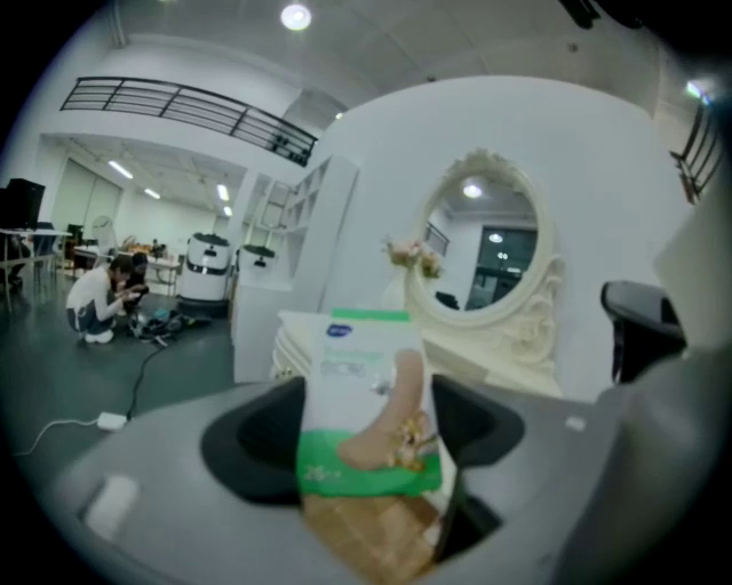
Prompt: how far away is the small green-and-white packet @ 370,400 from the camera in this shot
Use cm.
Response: That's 7.6cm.

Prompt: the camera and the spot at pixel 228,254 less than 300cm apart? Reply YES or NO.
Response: YES

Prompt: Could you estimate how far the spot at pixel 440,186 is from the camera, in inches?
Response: Somewhere near 24.9in.

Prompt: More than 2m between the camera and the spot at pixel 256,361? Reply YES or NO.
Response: NO

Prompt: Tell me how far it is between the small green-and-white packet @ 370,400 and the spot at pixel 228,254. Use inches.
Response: That's roughly 102.1in.

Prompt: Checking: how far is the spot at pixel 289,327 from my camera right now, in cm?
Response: Depth: 53.7cm.

